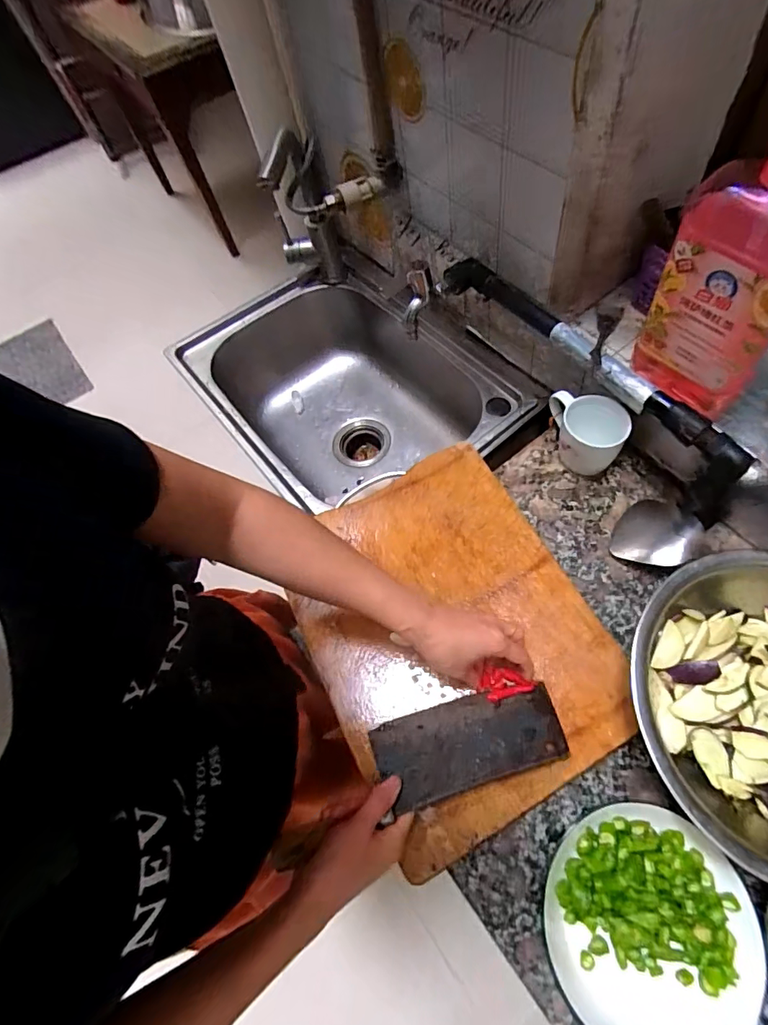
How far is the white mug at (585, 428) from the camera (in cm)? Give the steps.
Edges: (590, 395), (590, 477)
Actual size ≈ 10.8 cm
Size in the image = 477 - 395 = 82 px
Focal length ≈ 480 px
Distance from the camera = focal length × actual size / size in the image = 480 × 10.8 / 82 = 63.2 cm
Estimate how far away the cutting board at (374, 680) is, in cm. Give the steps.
Edges: (368, 493), (535, 806)
Actual size ≈ 40.0 cm
Size in the image = √((535 - 368)² + (806 - 493)²) = 355 px
Distance from the camera = focal length × actual size / size in the image = 480 × 40.0 / 355 = 54.1 cm
